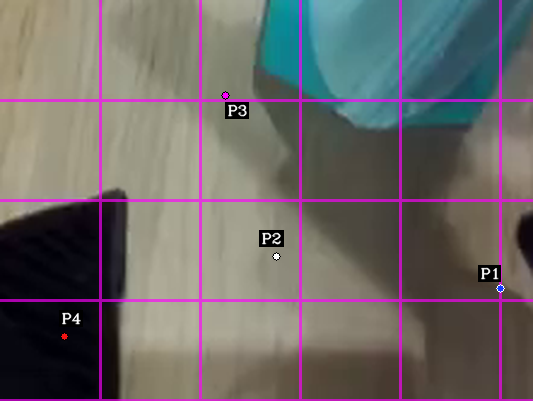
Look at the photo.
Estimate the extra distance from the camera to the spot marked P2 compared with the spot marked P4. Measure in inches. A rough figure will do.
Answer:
5 inches
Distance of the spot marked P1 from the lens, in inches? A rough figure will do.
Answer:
12 inches
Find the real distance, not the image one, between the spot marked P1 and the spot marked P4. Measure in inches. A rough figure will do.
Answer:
7 inches
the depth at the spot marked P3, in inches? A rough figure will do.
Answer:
12 inches
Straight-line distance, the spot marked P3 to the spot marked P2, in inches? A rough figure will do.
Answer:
2 inches
